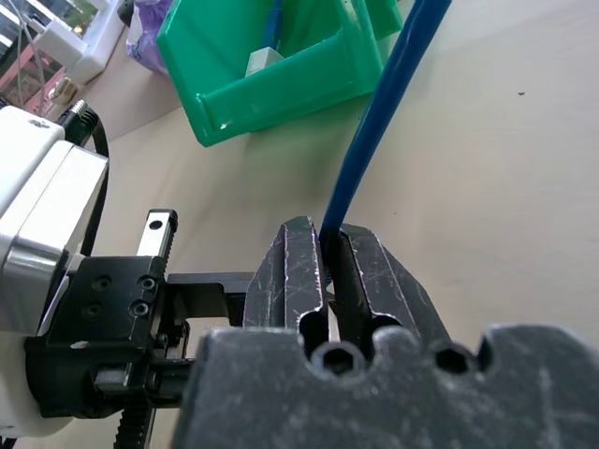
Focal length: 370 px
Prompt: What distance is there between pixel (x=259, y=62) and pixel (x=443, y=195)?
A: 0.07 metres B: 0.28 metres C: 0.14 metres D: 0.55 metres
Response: C: 0.14 metres

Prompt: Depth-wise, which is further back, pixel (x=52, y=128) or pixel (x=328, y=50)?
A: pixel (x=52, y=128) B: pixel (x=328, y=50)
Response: B: pixel (x=328, y=50)

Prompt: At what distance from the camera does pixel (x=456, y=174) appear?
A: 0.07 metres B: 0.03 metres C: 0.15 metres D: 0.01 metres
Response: C: 0.15 metres

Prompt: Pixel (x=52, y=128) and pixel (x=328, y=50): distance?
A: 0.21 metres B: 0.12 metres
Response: B: 0.12 metres

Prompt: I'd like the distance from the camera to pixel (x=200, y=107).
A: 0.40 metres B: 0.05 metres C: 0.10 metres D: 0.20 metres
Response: D: 0.20 metres

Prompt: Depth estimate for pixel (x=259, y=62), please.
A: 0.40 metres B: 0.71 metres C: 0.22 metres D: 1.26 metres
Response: C: 0.22 metres

